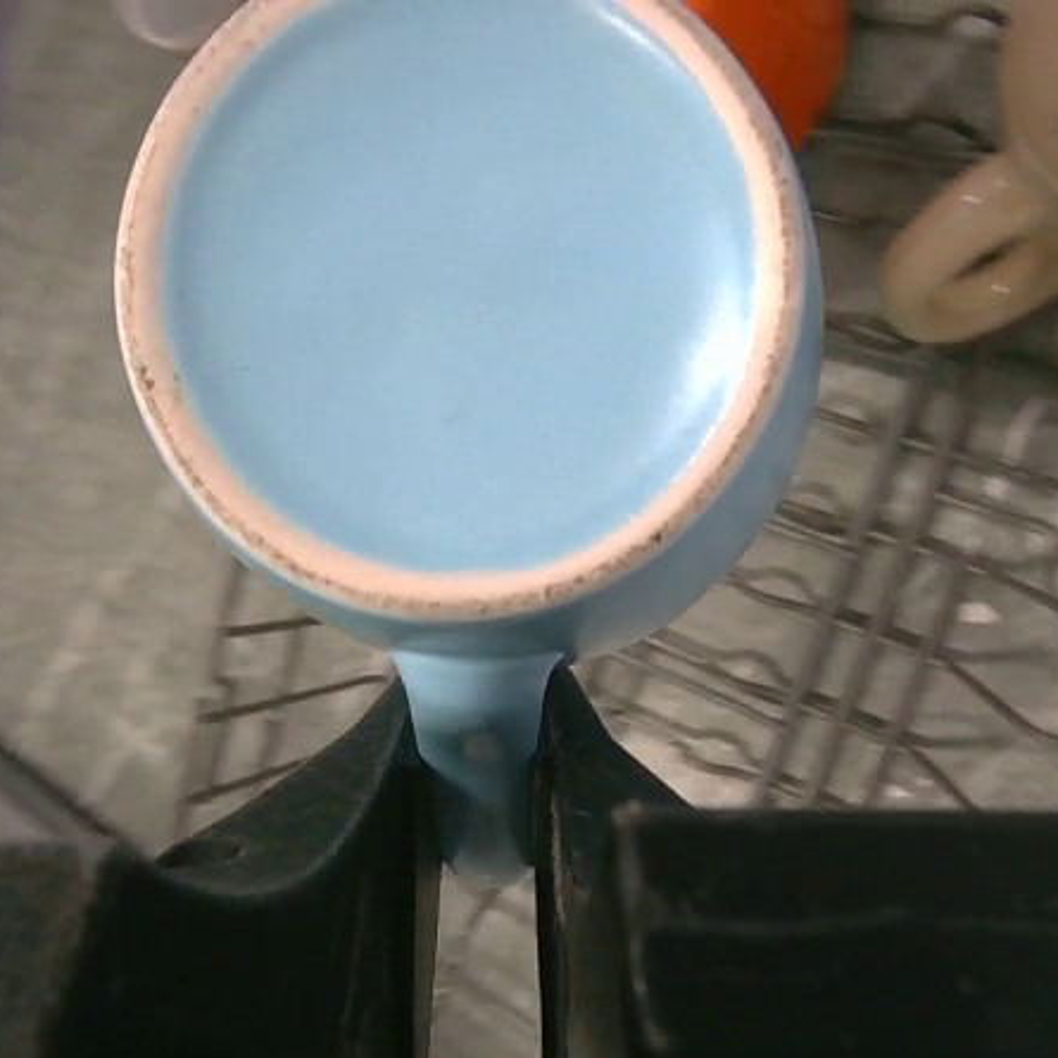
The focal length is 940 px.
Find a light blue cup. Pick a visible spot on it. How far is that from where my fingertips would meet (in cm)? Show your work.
Where the fingertips would meet: at (514, 669), depth ≈ 14.9 cm
Light blue cup: at (471, 291), depth ≈ 8.6 cm
Forward = object depth − fingertip depth = 8.6 − 14.9 = -6.3 cm
Right of the fingertips ≈ -0.3 cm
Down from the fingertips ≈ -4.2 cm
Straight-line distance = √(forward² + right² + down²) = √((-6.3)² + (-0.3)² + (-4.2)²) = 7.6 cm
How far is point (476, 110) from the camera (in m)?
0.086
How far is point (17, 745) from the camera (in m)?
0.496
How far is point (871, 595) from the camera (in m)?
0.287
